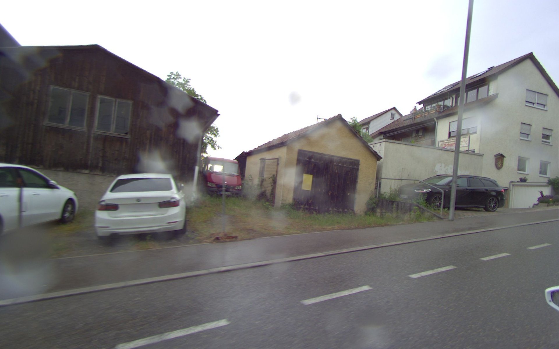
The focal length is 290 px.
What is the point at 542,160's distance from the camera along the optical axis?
78.8 ft

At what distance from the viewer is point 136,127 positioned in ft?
32.7

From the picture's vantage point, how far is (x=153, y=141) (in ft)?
33.4

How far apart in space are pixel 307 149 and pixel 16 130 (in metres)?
9.72

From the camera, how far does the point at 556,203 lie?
16.2 metres

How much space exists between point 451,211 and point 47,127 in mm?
13371

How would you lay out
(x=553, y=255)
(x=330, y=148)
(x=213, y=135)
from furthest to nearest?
(x=213, y=135) > (x=330, y=148) > (x=553, y=255)

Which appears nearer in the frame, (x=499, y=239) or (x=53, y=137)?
(x=499, y=239)

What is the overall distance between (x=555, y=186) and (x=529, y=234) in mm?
17819

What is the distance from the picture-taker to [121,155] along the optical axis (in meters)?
9.85

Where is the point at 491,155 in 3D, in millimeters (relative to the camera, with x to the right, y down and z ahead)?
(16457, -1580, 22446)

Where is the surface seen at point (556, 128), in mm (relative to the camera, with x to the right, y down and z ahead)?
(23339, -3922, 24374)

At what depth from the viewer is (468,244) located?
21.3 feet

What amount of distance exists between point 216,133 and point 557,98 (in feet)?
128

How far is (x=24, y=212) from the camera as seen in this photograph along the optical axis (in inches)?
243

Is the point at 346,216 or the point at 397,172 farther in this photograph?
the point at 397,172

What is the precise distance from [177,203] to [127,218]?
3.19ft

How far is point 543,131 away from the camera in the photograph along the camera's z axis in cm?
2409

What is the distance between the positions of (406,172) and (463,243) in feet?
25.3

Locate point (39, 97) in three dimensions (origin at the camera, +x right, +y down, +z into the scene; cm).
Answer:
(-759, -238, 899)

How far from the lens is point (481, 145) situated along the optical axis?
22.2 m

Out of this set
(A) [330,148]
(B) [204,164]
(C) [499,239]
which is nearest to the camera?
(C) [499,239]

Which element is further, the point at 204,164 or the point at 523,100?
the point at 523,100
